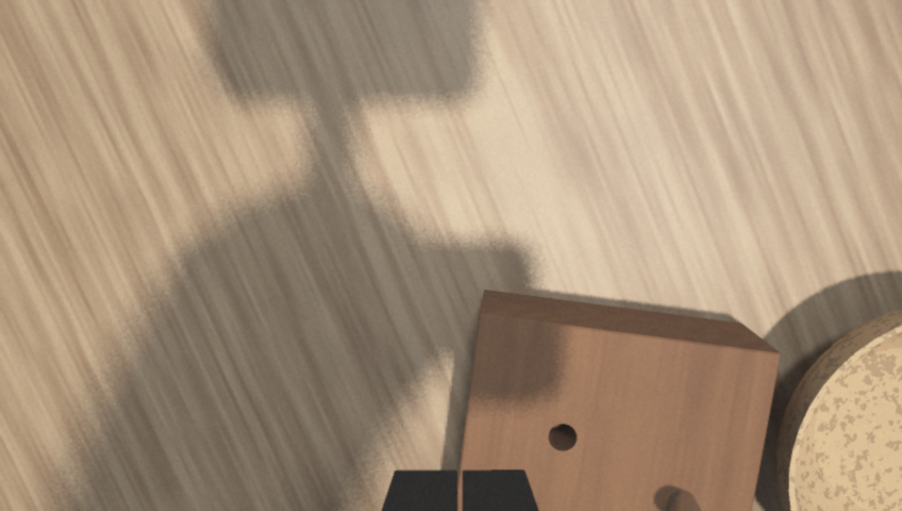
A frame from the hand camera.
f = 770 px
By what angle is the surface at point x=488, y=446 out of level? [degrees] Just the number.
0
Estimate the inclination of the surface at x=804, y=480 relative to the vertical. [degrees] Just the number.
46
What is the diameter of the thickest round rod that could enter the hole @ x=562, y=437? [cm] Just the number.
0.8
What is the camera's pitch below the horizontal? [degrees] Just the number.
81
